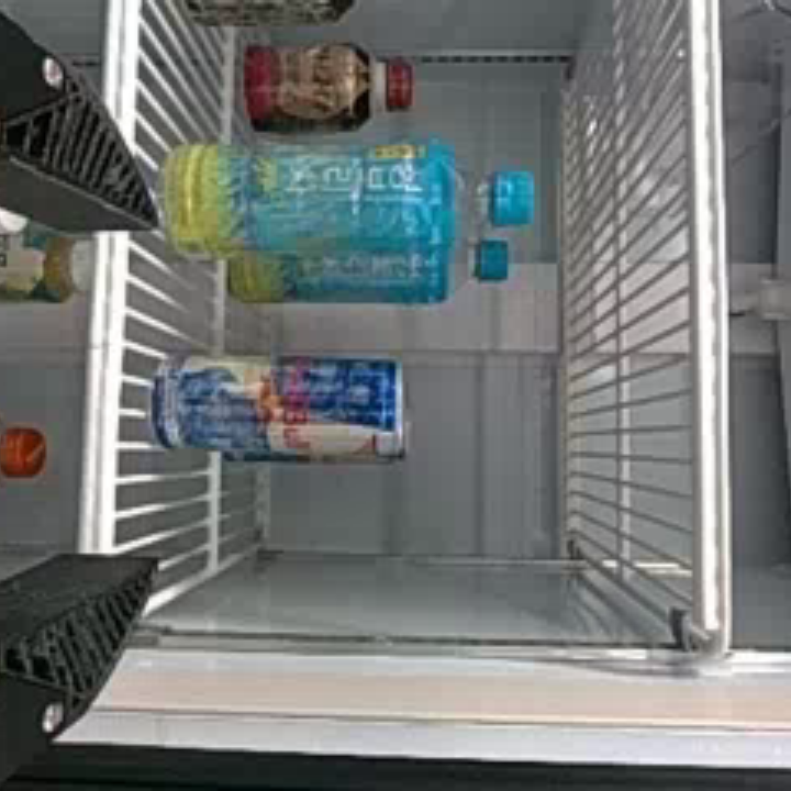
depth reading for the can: 37.6 cm
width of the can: 5.5 cm
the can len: 13.4 cm
